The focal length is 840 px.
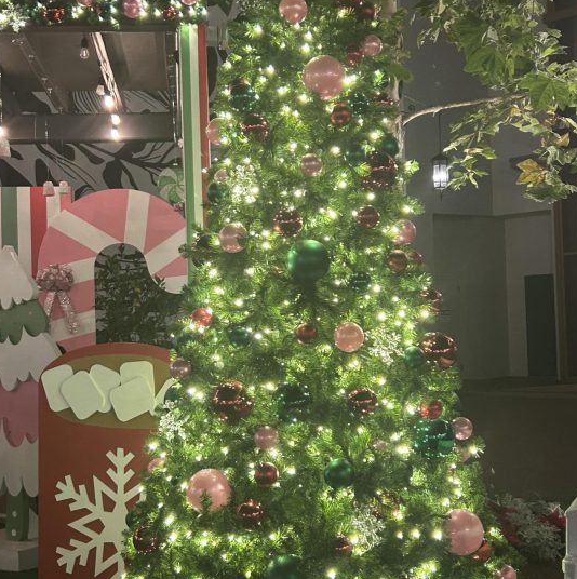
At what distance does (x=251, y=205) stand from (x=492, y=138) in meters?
12.5

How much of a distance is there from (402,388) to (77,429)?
168 centimetres

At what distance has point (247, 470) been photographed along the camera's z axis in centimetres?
253

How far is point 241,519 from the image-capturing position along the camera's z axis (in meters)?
2.39

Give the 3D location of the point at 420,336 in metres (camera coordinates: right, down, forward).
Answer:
(0.42, 0.15, 2.67)

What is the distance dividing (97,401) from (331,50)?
1807 millimetres

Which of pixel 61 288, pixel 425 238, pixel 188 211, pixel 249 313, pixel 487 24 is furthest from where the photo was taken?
pixel 425 238

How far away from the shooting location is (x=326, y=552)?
2360mm

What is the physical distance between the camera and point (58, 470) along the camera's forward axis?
3.64 metres

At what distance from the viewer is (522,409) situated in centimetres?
1042

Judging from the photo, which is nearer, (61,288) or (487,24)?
(487,24)

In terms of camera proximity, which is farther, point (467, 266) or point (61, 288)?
point (467, 266)

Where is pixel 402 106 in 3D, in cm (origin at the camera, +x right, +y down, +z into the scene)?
(163, -262, 1210)

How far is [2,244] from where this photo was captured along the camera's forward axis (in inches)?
221

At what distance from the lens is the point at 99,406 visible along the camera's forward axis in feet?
11.8

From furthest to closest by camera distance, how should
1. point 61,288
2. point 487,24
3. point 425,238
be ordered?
point 425,238 → point 61,288 → point 487,24

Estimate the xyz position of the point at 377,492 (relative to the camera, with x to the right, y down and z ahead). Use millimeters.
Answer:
(264, 599, 2481)

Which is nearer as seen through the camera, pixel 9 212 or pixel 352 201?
pixel 352 201

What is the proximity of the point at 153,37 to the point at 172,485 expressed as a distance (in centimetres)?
263

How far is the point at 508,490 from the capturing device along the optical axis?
5860 mm

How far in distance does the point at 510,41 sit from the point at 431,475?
1923mm

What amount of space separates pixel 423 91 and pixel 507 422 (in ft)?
20.2

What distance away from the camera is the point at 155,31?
4203mm
